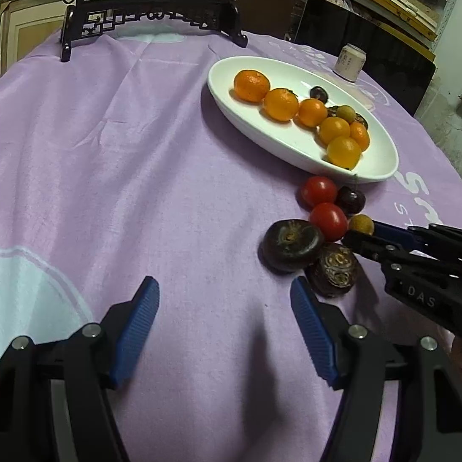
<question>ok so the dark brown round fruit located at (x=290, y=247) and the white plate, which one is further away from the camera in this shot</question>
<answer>the white plate</answer>
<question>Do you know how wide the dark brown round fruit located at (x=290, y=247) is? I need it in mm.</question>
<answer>38 millimeters</answer>
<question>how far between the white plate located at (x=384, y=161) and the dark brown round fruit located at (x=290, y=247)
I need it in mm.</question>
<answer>208 millimeters</answer>
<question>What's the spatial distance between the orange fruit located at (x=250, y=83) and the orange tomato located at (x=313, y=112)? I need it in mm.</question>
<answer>79 millimeters</answer>
